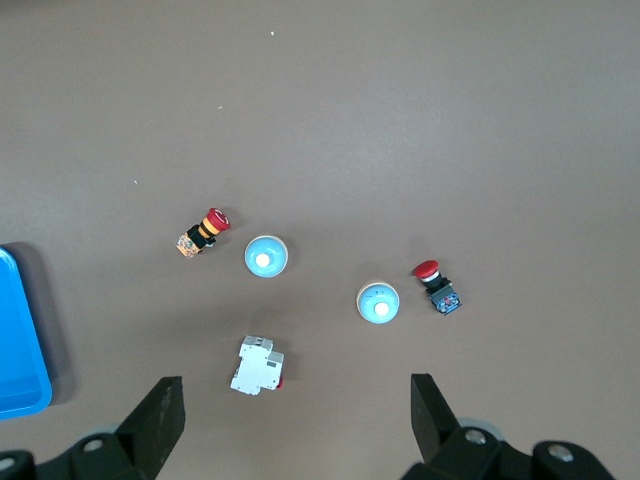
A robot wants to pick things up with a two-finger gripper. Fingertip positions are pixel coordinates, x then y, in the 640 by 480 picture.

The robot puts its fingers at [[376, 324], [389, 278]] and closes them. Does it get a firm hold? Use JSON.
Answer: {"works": true}

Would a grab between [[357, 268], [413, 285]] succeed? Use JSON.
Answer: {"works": false, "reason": "slips"}

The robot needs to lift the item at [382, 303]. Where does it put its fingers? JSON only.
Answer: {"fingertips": [[352, 311], [400, 288]]}

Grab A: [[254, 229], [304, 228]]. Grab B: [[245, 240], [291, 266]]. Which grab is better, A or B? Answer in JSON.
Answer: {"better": "B", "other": "slips"}

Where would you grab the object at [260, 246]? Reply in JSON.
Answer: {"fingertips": [[245, 238], [289, 270]]}

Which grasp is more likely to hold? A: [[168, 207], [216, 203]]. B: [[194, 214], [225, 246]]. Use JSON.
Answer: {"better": "B", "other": "slips"}

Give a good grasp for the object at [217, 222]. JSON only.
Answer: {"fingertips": [[192, 219], [220, 247]]}

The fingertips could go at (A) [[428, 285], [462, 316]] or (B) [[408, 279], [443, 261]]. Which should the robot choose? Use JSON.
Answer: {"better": "B", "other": "finger_hits_object"}

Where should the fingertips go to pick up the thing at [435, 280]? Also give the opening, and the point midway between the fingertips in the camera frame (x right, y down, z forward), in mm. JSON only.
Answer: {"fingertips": [[419, 295], [452, 275]], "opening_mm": 58, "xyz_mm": [172, 67, 586]}

